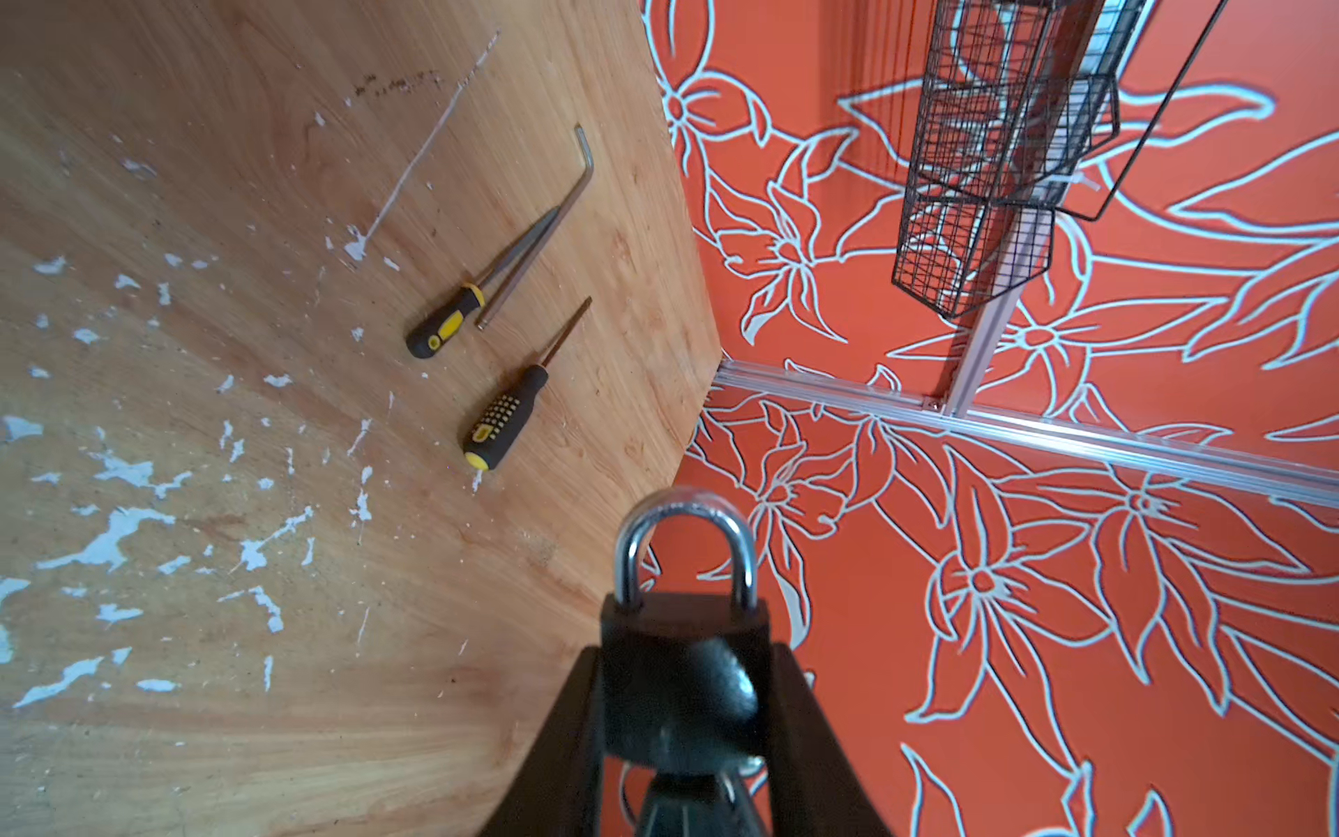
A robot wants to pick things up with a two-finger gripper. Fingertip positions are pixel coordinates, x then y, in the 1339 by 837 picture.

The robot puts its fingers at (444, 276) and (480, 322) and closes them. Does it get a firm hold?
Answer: Yes

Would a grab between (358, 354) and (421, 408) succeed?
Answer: No

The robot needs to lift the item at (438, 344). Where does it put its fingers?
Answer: [[454, 271], [480, 318]]

